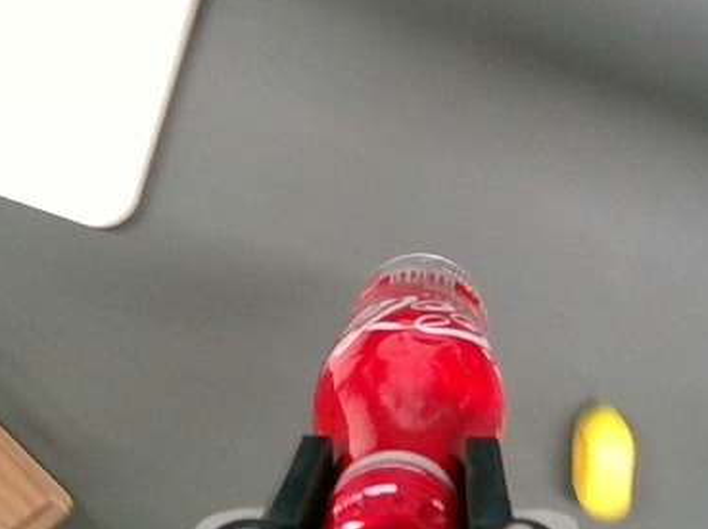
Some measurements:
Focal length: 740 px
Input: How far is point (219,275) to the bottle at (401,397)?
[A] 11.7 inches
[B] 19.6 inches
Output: B
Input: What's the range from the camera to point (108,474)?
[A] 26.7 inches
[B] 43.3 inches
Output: A
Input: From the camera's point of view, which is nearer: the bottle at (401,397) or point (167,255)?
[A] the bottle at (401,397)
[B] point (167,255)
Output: A
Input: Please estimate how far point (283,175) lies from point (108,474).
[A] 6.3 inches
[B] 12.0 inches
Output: B
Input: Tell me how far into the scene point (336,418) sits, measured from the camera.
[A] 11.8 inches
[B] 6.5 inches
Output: B
